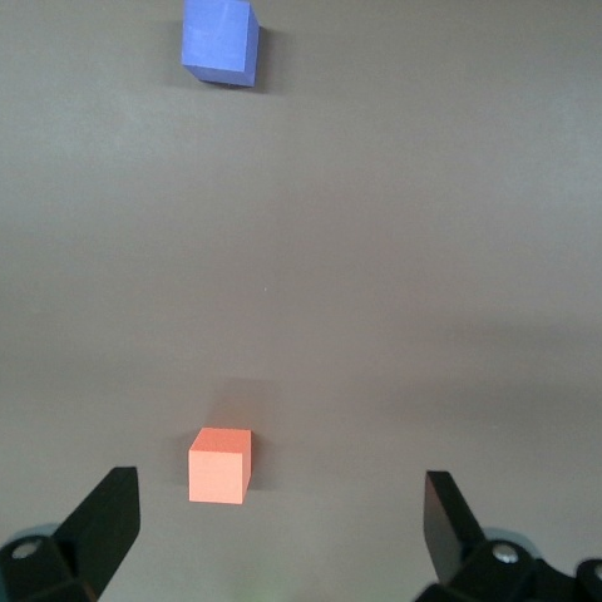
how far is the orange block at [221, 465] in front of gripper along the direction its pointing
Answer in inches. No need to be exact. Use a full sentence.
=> The forward distance from the fingertips along the gripper's axis to the orange block at [221, 465] is 14 in.
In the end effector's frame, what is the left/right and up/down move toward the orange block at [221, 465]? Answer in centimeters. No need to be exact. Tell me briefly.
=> The gripper should go 9 cm left and 16 cm down.
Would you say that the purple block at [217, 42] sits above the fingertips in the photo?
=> Yes.
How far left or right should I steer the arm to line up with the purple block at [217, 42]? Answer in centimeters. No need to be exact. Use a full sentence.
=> The left-right offset of the purple block at [217, 42] with respect to the end effector is 8 cm left.
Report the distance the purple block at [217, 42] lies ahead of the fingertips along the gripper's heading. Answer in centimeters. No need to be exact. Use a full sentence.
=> The approach-axis offset between the TCP and the purple block at [217, 42] is 31 cm.
